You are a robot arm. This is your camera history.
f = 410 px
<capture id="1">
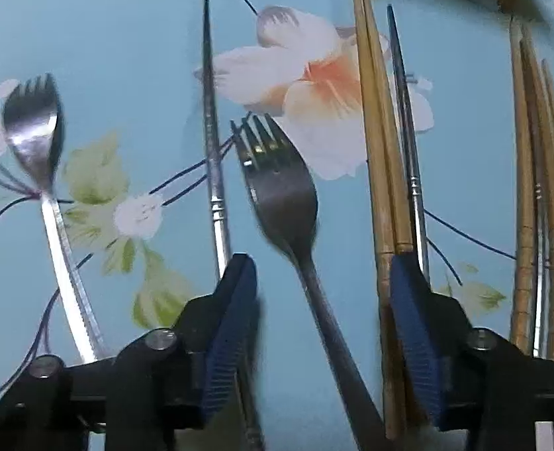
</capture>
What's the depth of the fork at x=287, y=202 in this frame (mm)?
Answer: The depth of the fork at x=287, y=202 is 155 millimetres.
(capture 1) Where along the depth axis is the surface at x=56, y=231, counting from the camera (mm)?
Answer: The surface at x=56, y=231 is at a depth of 144 millimetres.
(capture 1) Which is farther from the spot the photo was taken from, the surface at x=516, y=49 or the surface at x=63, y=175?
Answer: Of the pair the surface at x=516, y=49 and the surface at x=63, y=175, the one farther out is the surface at x=516, y=49.
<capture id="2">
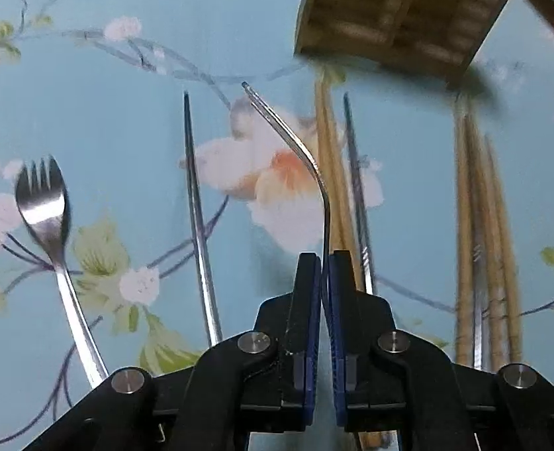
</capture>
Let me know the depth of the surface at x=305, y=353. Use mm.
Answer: The depth of the surface at x=305, y=353 is 84 millimetres.
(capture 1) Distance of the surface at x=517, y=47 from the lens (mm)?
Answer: The depth at the surface at x=517, y=47 is 220 millimetres.
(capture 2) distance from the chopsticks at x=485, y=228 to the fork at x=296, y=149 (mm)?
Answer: The straight-line distance between the chopsticks at x=485, y=228 and the fork at x=296, y=149 is 129 millimetres.
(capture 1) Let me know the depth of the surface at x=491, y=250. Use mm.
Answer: The surface at x=491, y=250 is at a depth of 163 millimetres.
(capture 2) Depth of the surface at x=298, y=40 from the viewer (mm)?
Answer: The surface at x=298, y=40 is at a depth of 279 millimetres.
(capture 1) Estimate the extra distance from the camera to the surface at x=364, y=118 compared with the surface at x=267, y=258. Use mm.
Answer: The difference in camera distance, the surface at x=364, y=118 minus the surface at x=267, y=258, is 29 millimetres.
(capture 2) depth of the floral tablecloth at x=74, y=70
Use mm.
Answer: The floral tablecloth at x=74, y=70 appears at a camera distance of 240 millimetres.
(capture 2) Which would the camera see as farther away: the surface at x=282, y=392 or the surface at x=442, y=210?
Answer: Measured from the camera, the farther of the surface at x=282, y=392 and the surface at x=442, y=210 is the surface at x=442, y=210.
